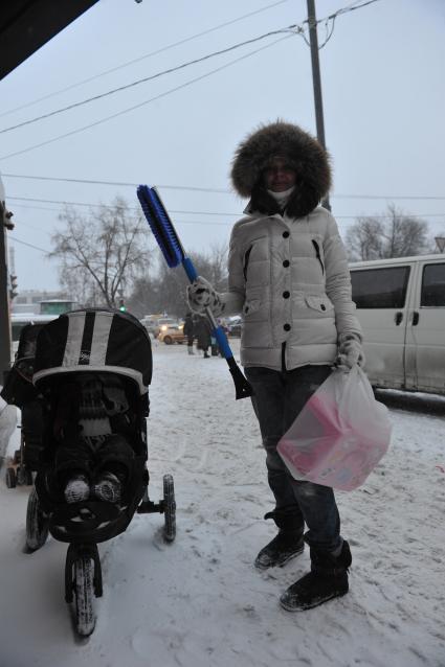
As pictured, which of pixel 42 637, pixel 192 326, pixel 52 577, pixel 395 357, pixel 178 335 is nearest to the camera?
pixel 42 637

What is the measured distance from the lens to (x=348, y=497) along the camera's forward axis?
142 inches

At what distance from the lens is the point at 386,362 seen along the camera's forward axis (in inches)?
257

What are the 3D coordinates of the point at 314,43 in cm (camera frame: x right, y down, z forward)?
(192, -605, 1008)

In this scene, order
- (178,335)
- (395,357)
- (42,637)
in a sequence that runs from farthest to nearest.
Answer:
(178,335) → (395,357) → (42,637)

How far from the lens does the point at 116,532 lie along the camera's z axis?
200 cm

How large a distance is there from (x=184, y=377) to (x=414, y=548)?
8482 millimetres

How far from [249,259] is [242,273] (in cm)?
15

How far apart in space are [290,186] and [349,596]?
80.5 inches

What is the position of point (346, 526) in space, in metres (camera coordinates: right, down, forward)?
(0.79, 1.23, 3.09)

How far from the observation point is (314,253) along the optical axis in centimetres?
239

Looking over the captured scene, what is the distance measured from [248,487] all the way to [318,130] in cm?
805

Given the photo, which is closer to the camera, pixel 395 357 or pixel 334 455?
pixel 334 455

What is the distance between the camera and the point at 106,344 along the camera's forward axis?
219 centimetres

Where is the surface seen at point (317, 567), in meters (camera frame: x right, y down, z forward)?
(0.45, 1.10, 2.28)

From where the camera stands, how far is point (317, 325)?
2.33 meters

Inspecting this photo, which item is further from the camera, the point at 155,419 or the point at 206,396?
the point at 206,396

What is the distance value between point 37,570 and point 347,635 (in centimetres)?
155

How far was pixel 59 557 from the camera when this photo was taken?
2594 millimetres

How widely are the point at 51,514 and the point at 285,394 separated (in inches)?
47.0

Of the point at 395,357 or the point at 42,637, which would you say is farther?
the point at 395,357

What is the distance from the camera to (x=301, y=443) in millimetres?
2197

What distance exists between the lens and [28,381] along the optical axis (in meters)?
3.08
